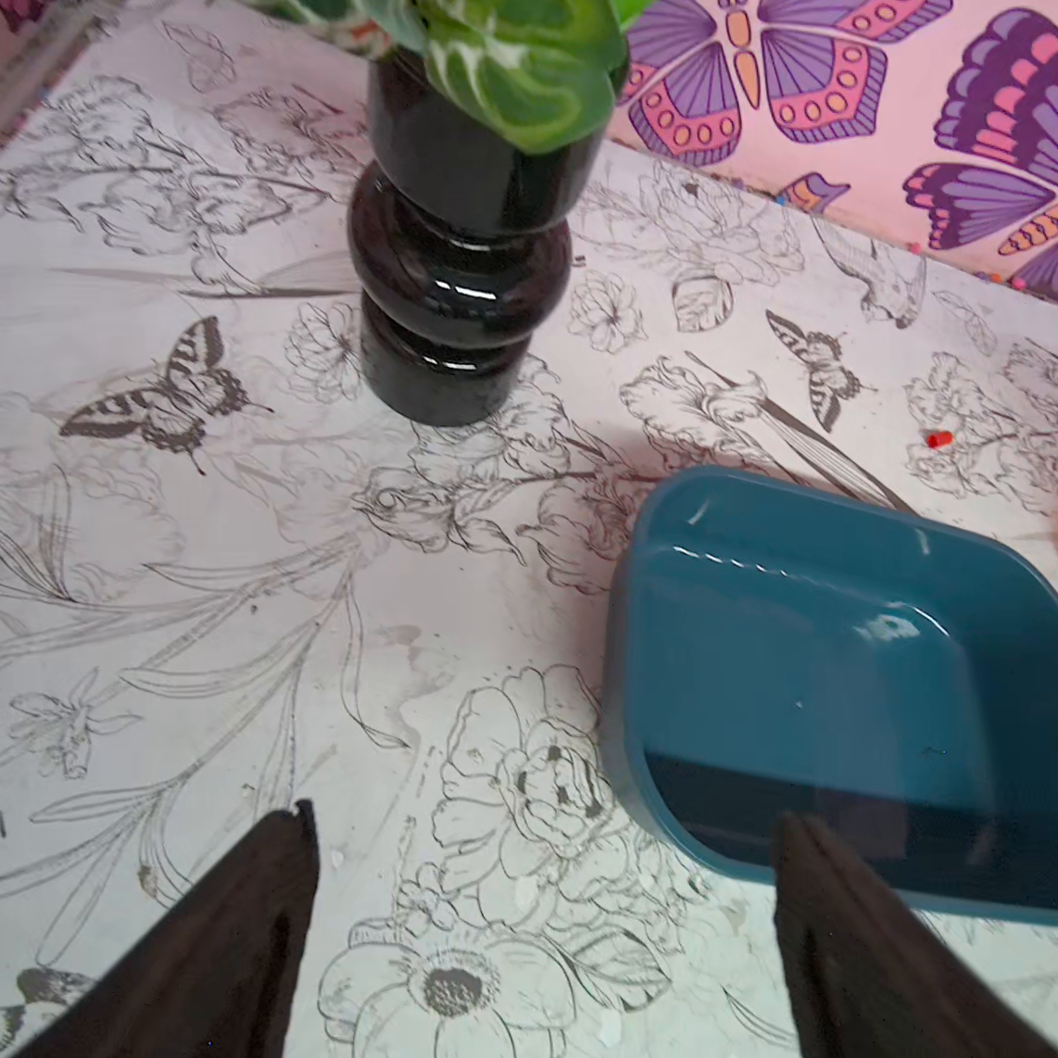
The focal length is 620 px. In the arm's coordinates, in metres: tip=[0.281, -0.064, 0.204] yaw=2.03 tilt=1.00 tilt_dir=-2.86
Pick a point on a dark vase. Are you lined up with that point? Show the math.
Dark vase: pixel (456, 219)
Spot straight below the gripper: (417, 857)
Gap right in the image: about -0.018 m (measured parallel to the ground, though from here the point appears right of the landing spot)
Gap up in the image: about 0.195 m
Image right, in the arm's axes = (cos(yaw), sin(yaw)) = (cos(2.03), sin(2.03)) = (-0.443, 0.896)
Image up, in the arm's axes = (-sin(yaw), cos(yaw)) = (-0.896, -0.443)
Move = gap right * image right + gap up * image up = -0.018 * (-0.443, 0.896) + 0.195 * (-0.896, -0.443) = (-0.167, -0.103) m
New position = tip + move = (0.281, -0.064) + (-0.167, -0.103) = (0.114, -0.167) m
Length of the move = sqrt((-0.167)^2 + (-0.103)^2) = 0.196 m
Lined up (within 0.02 m)? 0.196 >= 0.02, so no
